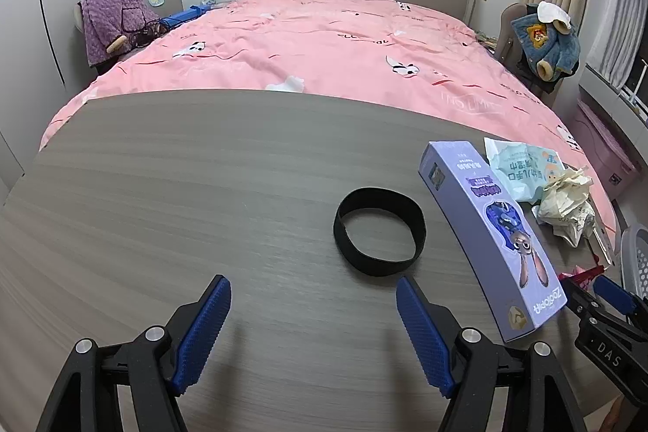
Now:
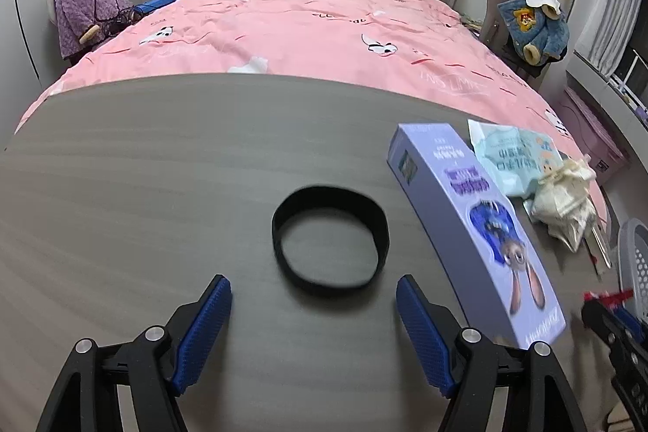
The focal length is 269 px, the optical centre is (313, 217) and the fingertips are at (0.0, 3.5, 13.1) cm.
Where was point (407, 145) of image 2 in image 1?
[436, 158]
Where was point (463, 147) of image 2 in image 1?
[480, 160]
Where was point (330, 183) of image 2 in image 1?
[373, 186]
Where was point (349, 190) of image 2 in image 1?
[390, 191]
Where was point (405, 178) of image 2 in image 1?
[434, 185]
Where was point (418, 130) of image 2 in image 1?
[445, 146]
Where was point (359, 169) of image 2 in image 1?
[394, 178]
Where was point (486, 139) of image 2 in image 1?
[499, 154]
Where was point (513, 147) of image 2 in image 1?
[521, 161]
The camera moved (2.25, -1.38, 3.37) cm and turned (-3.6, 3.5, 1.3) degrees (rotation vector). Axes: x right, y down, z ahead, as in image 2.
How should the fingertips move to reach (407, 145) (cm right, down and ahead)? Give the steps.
In image 1: (436, 158)
Lens distortion: too large to triangulate
Depth by eye ≈ 14.6 cm
Right of the camera ≈ 5.5 cm
Down from the camera ≈ -4.2 cm
From the fingertips = (right, down, depth) - fingertips = (5.5, -4.2, 14.6) - (0.0, 3.5, 13.1) = (5.5, -7.7, 1.5) cm
Between the fingers? no
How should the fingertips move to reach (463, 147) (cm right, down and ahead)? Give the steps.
In image 1: (480, 160)
Lens distortion: too large to triangulate
Depth by eye ≈ 14.5 cm
Right of the camera ≈ 9.3 cm
Down from the camera ≈ -4.4 cm
From the fingertips = (right, down, depth) - fingertips = (9.3, -4.4, 14.5) - (0.0, 3.5, 13.1) = (9.3, -7.9, 1.4) cm
Between the fingers? no
